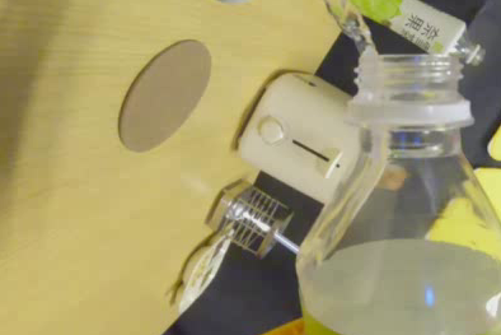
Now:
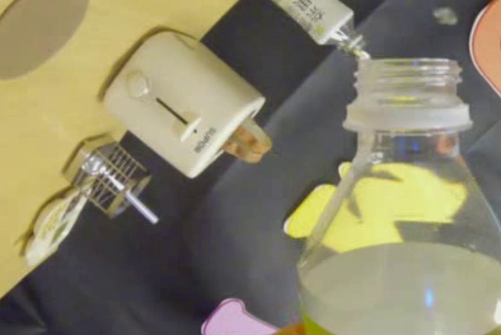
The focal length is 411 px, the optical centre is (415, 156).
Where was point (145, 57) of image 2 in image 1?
[272, 103]
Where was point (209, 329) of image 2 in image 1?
out of view
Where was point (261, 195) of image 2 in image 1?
hidden
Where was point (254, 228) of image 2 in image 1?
hidden
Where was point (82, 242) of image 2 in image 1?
[229, 281]
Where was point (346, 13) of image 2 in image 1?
[459, 25]
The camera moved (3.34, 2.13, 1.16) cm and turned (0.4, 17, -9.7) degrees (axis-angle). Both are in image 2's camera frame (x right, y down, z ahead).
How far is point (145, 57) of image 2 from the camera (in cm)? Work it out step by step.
Match in image 1: (272, 103)
Lens distortion: too large to triangulate
Depth: about 37.5 cm
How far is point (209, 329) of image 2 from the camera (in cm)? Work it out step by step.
Match in image 1: out of view, so can't triangulate
Depth: about 82.1 cm
